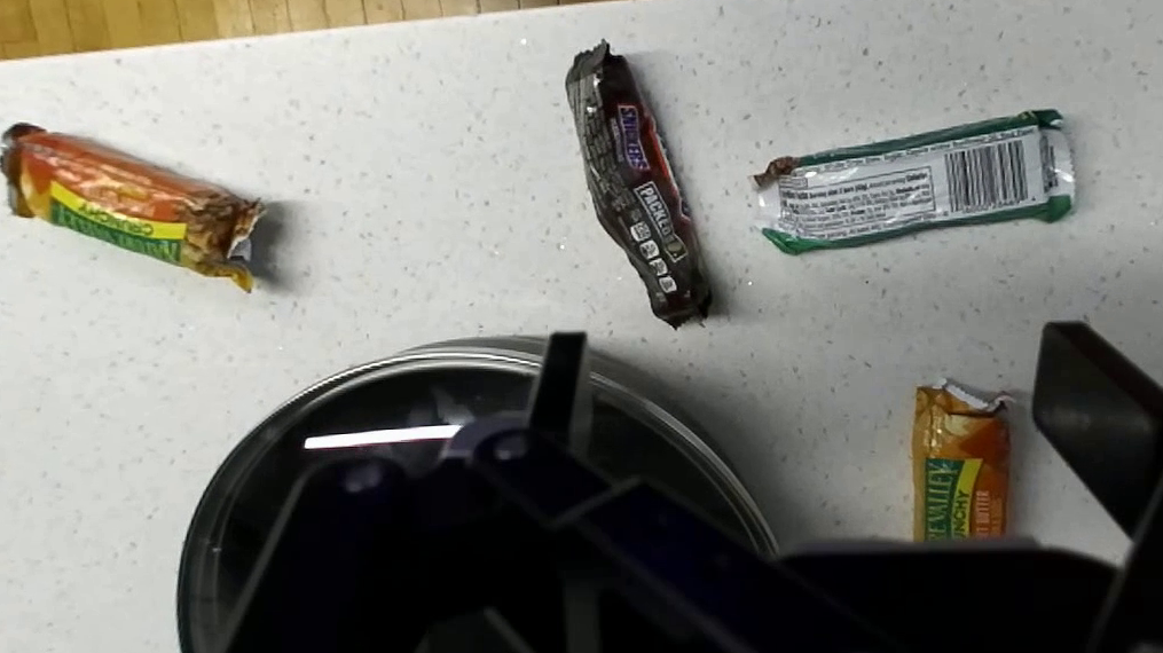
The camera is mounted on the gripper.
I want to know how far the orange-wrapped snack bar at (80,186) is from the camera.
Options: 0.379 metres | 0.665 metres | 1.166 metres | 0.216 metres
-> 0.379 metres
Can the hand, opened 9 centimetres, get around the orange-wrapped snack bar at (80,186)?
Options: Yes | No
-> Yes
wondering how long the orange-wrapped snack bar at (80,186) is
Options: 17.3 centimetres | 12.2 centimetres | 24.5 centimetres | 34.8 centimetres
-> 12.2 centimetres
